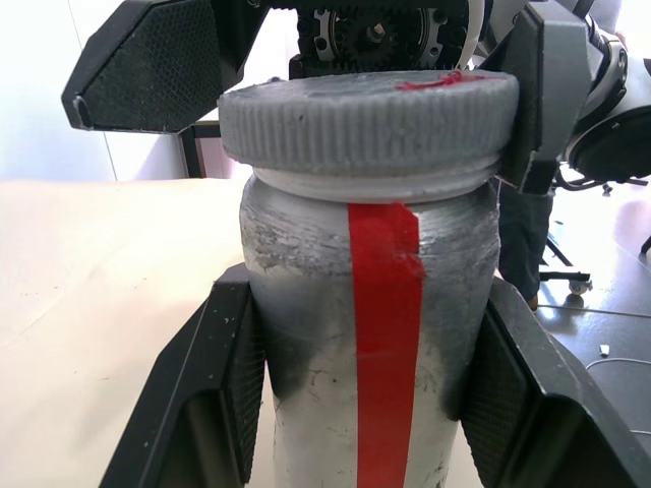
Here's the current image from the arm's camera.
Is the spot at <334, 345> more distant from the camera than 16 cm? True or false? False.
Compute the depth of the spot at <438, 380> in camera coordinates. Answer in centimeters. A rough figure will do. 7 cm.
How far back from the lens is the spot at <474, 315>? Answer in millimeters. 66 mm.
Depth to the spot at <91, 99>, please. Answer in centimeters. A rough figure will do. 6 cm.
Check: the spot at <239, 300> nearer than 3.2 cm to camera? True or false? False.
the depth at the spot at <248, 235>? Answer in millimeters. 67 mm.
